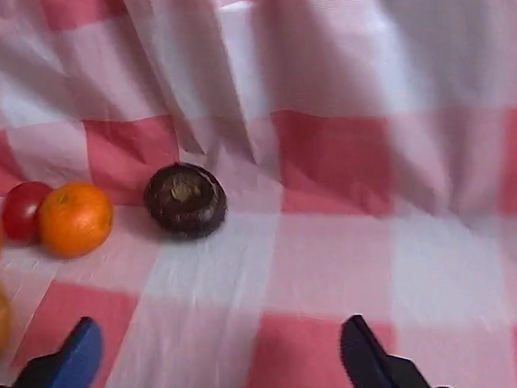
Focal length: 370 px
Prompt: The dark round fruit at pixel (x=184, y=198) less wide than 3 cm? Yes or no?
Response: no

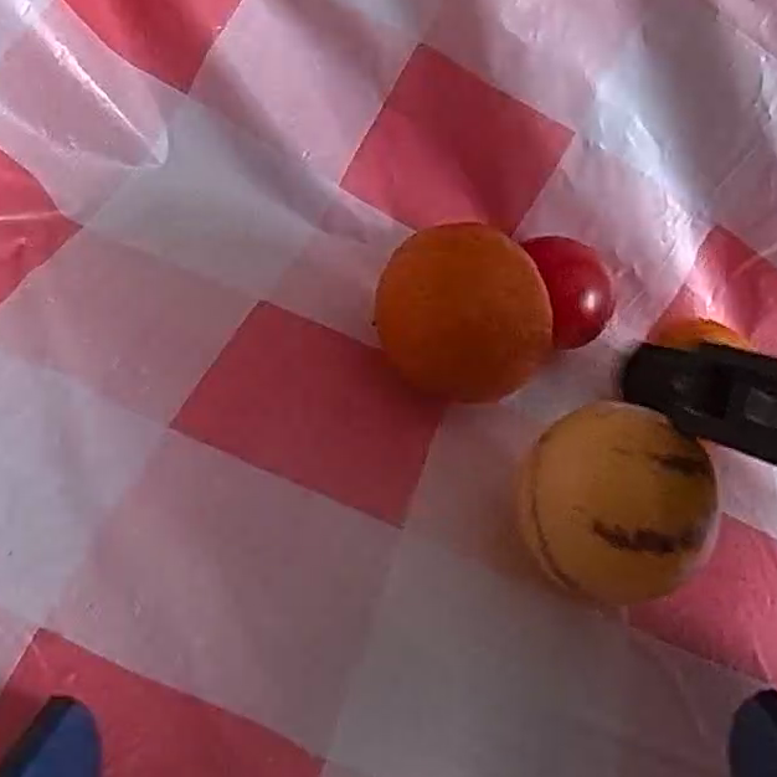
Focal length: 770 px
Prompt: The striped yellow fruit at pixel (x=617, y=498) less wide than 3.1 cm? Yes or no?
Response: no

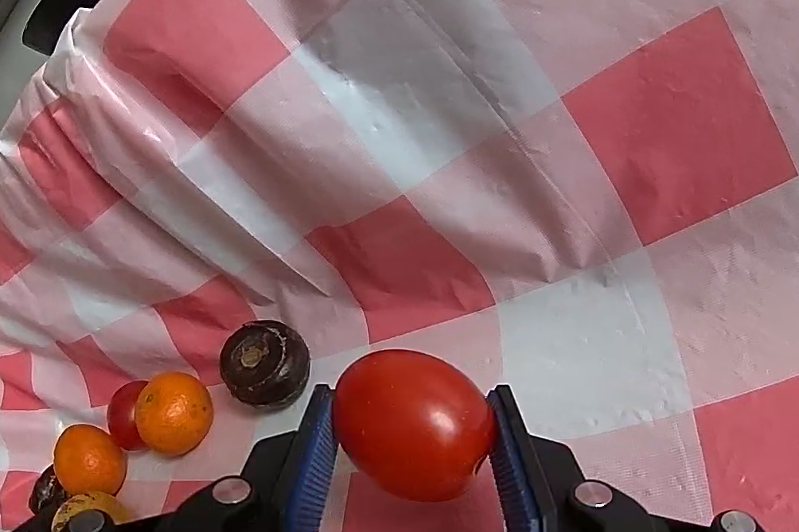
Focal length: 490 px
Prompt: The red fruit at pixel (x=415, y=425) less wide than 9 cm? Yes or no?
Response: yes

